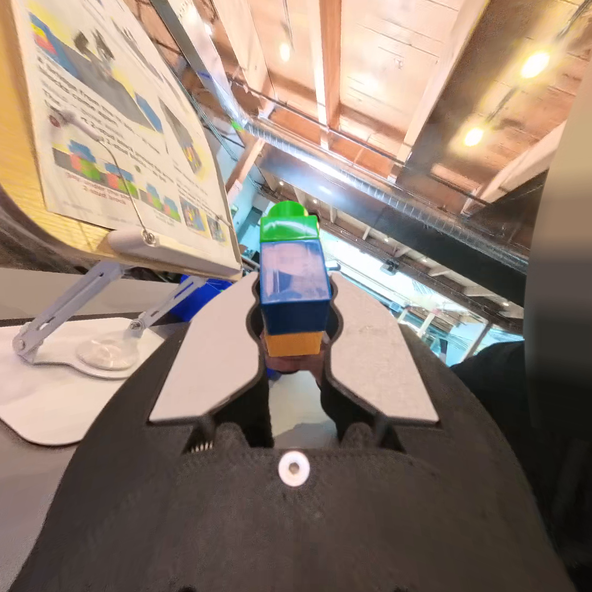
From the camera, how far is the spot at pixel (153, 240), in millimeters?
200 mm

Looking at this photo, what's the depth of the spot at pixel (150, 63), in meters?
0.316 m

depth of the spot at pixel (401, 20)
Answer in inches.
89.5 in

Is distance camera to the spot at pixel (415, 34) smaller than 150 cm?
No

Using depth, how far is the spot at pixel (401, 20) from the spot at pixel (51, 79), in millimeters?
3373 mm

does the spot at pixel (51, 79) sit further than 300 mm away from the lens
No

